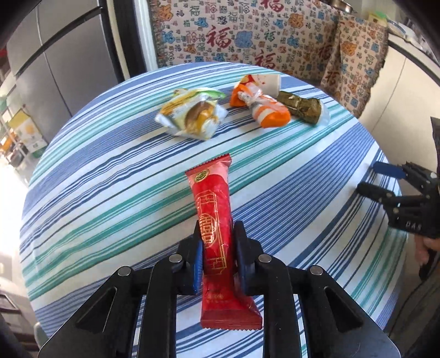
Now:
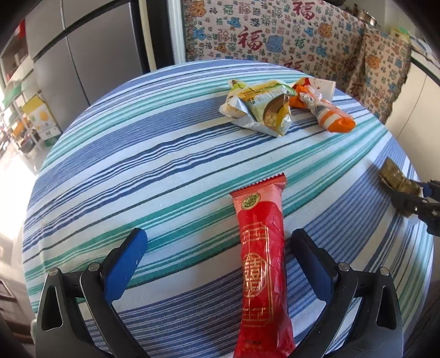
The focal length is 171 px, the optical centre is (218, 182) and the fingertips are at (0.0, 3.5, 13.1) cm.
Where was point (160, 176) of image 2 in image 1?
[107, 185]
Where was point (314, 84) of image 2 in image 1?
[259, 79]
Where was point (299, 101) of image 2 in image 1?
[238, 100]
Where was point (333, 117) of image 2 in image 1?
[264, 112]
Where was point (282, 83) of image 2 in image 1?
[202, 91]
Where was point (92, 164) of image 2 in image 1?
[65, 179]
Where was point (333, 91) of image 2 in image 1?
[279, 83]
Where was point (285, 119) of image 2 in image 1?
[206, 124]
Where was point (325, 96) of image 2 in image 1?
[268, 90]
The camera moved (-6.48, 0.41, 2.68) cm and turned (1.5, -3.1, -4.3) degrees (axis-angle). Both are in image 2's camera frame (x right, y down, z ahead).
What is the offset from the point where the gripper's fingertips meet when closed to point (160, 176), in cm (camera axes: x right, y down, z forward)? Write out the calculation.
In image 1: (107, 185)
Lens distortion: too large to triangulate
Depth by eye ~ 14.2 cm
Right of the camera ~ -5.1 cm
Down from the camera ~ -0.5 cm
From the fingertips = (right, down, depth) - fingertips = (-5.1, -0.5, 14.2) - (0.0, 3.5, 13.1) = (-5.1, -4.0, 1.1) cm
Would the fingertips close on that exact spot? no
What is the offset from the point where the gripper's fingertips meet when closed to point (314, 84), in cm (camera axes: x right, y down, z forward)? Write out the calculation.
In image 1: (259, 79)
Lens distortion: too large to triangulate
Depth by eye ~ 20.7 cm
Right of the camera ~ 15.3 cm
Down from the camera ~ -15.7 cm
From the fingertips = (right, down, depth) - fingertips = (15.3, -15.7, 20.7) - (0.0, 3.5, 13.1) = (15.3, -19.2, 7.6) cm
Would the fingertips close on that exact spot? no
